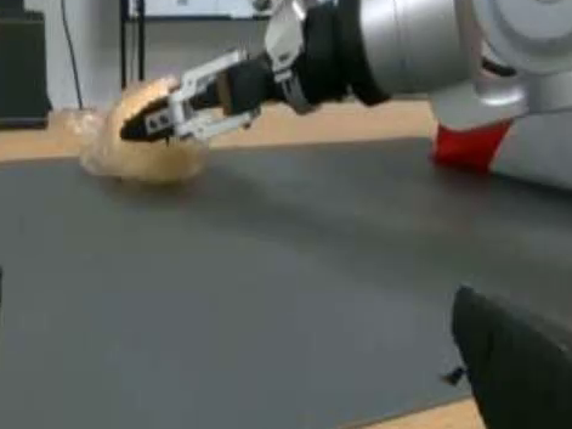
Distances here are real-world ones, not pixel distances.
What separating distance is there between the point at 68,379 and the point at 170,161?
0.837 feet

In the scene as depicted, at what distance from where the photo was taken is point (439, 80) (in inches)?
15.32

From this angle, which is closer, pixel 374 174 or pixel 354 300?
pixel 354 300

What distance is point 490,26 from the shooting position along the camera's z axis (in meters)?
0.356

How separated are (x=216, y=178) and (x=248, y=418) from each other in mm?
298

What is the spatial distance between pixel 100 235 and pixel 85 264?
45 mm

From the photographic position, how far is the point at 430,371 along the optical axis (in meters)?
0.267

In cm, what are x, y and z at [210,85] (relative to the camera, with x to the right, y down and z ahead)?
(-5.7, -7.1, 44.3)

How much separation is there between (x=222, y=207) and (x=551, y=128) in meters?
0.283

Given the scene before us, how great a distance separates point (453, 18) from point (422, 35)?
19 millimetres

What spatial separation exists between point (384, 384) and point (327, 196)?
244 millimetres

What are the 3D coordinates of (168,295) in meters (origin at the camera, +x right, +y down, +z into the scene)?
(-0.062, 0.032, 0.302)

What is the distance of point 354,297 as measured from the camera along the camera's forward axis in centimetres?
32.6

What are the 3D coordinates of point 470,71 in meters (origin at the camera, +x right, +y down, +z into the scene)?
(0.106, -0.062, 0.382)

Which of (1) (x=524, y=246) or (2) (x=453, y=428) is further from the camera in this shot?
(1) (x=524, y=246)

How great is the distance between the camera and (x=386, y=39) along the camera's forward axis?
1.277 ft

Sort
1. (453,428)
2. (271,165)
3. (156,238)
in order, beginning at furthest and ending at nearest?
(271,165) → (156,238) → (453,428)

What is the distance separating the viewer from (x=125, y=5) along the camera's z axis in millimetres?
2551

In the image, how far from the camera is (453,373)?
0.267 meters

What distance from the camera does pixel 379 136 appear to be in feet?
2.356

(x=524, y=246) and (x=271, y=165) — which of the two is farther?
(x=271, y=165)

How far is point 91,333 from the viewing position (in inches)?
10.25

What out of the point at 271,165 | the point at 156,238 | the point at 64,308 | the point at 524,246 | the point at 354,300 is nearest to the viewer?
the point at 64,308
